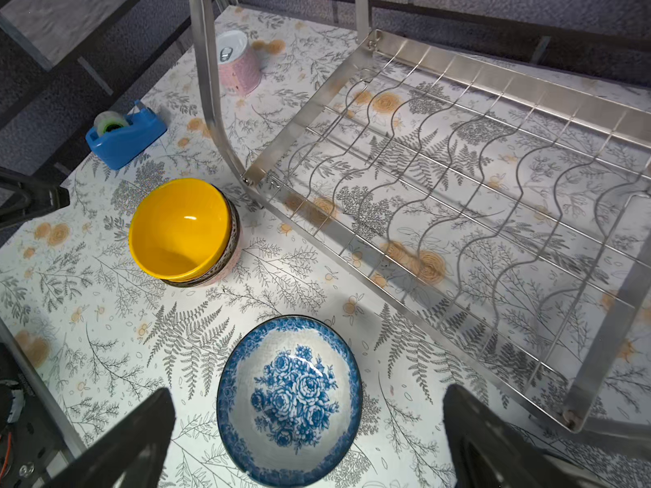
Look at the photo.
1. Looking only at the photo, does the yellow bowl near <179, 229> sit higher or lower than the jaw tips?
higher
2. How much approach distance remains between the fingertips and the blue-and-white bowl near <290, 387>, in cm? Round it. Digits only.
12
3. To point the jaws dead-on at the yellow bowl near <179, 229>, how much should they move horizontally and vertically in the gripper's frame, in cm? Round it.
left by 16; down by 5
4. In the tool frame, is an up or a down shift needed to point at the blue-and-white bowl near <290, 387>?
down
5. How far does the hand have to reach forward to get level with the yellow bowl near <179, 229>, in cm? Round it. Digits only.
25
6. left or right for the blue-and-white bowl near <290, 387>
left
